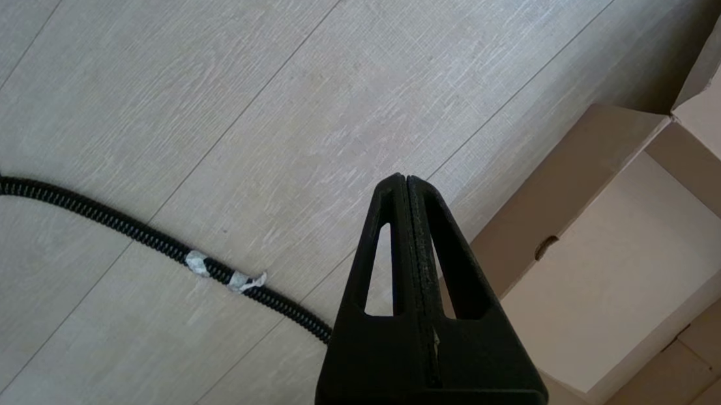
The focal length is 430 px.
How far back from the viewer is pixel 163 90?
46.3 centimetres

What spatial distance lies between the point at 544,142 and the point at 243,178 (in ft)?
1.137

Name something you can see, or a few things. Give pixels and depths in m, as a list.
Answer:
- box (615, 274): 0.525 m

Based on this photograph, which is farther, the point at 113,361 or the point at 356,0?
the point at 113,361

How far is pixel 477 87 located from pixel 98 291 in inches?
21.34

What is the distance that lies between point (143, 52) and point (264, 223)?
22.6cm

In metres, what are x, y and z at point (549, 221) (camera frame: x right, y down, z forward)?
(0.185, 0.019, 0.408)

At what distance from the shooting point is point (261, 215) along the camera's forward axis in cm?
51.3

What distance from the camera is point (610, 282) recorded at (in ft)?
1.737

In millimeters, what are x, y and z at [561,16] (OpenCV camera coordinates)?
(203, -188, 423)

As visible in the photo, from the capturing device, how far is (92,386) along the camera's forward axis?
0.613 metres

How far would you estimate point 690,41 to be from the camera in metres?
0.428

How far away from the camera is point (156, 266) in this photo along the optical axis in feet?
1.789

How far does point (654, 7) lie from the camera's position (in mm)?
417

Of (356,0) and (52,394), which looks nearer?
(356,0)

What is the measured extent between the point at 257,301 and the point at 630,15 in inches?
20.51

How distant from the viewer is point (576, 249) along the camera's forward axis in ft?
1.684
